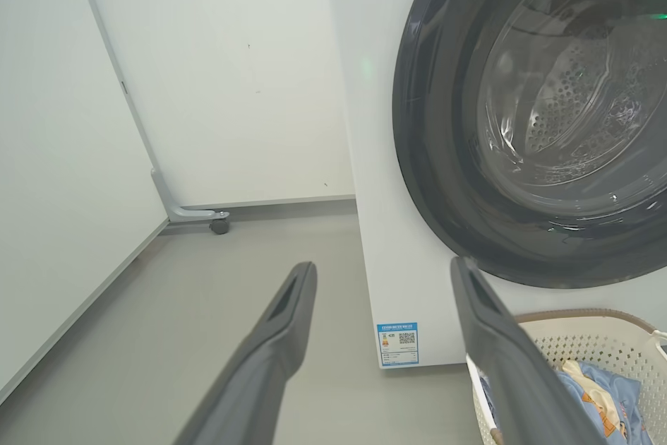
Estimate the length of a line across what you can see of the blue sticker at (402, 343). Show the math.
Actual size ≈ 6.2 cm
Edge pixels: (380, 345), (418, 343)
Size in the image = √((418 - 380)² + (345 - 343)²) = 38 px
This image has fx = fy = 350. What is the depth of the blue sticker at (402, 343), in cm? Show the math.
Depth = focal length × actual size / size in the image = 350 × 6.2 / 38 = 57.1 cm
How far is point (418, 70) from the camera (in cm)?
34.8
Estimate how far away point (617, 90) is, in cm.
43.9
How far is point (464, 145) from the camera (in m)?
0.41
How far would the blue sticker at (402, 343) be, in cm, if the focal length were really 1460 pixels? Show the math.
Depth = focal length × actual size / size in the image = 1460 × 6.2 / 38 = 238.2 cm
